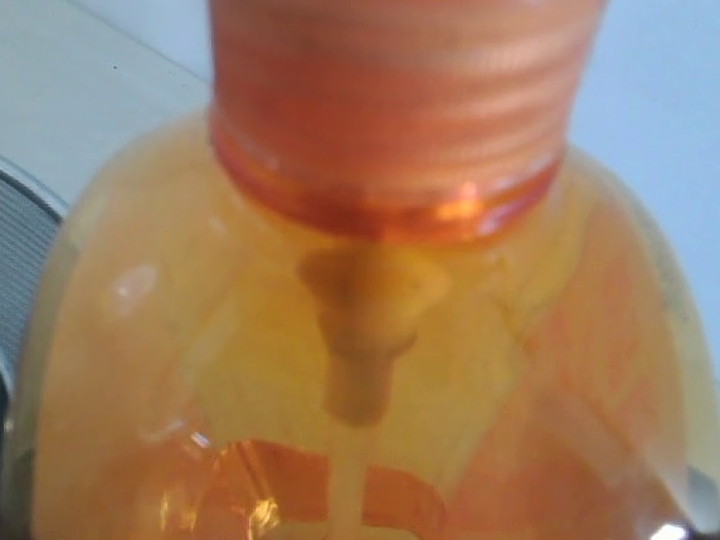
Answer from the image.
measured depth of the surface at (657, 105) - 0.33 meters
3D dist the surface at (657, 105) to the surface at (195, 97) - 0.29 meters
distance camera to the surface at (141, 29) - 0.43 meters
